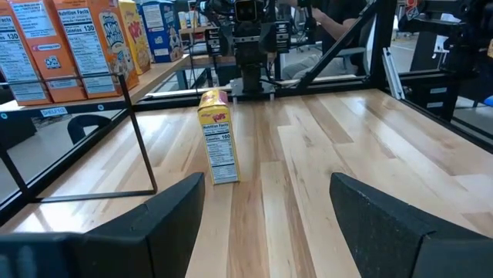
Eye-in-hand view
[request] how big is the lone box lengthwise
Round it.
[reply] 0.14 m
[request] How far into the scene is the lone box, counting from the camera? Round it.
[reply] 0.35 m
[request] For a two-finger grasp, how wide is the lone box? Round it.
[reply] 0.04 m
